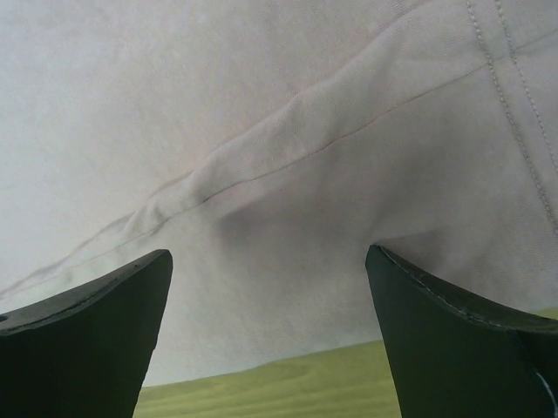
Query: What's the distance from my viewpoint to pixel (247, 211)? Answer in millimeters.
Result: ~164 millimeters
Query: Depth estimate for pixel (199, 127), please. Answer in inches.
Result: ~6.2 inches
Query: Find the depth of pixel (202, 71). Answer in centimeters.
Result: ~14.7 centimeters
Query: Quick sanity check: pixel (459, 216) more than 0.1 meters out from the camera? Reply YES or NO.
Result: YES
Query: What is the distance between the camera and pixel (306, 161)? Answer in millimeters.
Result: ~146 millimeters
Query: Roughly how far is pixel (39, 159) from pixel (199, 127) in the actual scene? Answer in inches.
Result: ~4.3 inches
